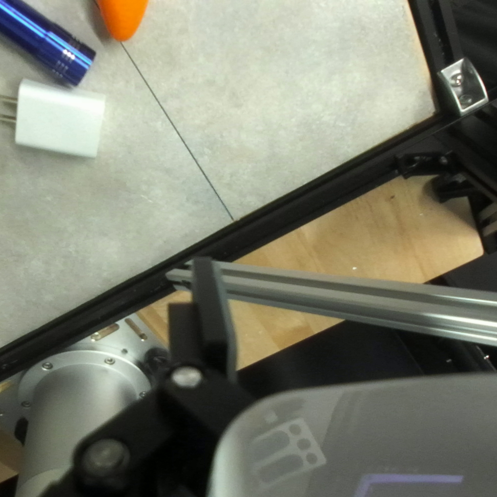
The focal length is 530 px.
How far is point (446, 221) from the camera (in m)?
0.421
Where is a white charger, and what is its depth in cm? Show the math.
Position in the image: (59, 112)
Edge pixels: (42, 148), (54, 86)
Span in the image = √((54 − 42)² + (148 − 86)²) = 63 px
Physical span ≈ 3.9 cm
Depth = focal length × physical span / span in the image = 530 × 3.9 / 63 = 32.8 cm
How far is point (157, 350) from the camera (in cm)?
47.6
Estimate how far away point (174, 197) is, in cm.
39.0
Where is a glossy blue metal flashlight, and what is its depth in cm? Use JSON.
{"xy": [66, 44], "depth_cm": 30.7}
